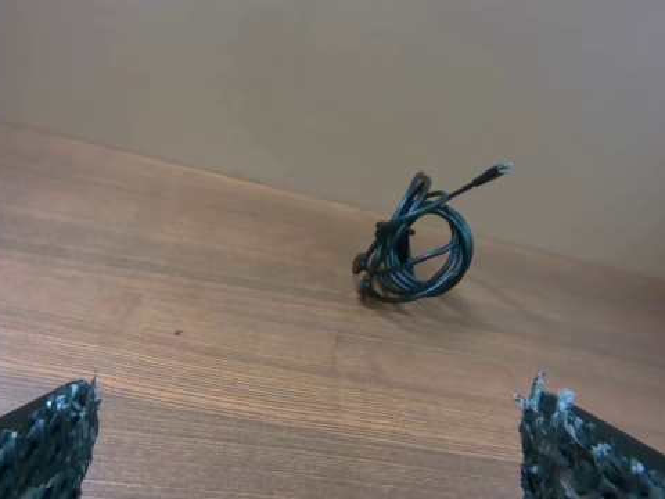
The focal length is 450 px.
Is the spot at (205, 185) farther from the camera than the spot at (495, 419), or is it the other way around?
The spot at (205, 185).

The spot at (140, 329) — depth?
13.0 inches.

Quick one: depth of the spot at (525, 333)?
18.9 inches.

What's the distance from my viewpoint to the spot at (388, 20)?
20.7 inches.

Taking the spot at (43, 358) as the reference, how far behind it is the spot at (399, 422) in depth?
1.7 inches.

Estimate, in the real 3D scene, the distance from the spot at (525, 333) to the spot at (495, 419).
5.9 inches.

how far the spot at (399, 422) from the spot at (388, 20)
17.4 inches.

